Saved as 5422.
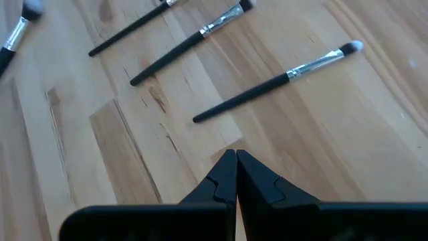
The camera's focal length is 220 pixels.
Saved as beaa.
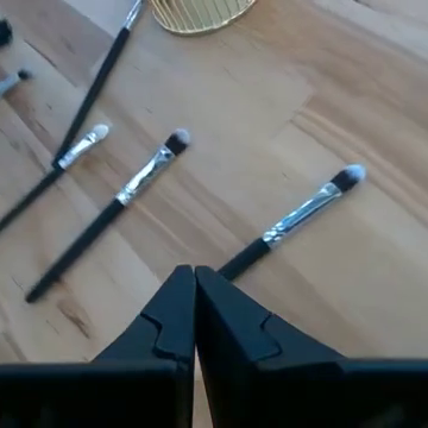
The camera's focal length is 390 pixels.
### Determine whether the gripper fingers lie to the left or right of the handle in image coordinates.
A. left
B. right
B. right

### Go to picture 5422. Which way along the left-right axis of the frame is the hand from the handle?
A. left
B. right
A. left

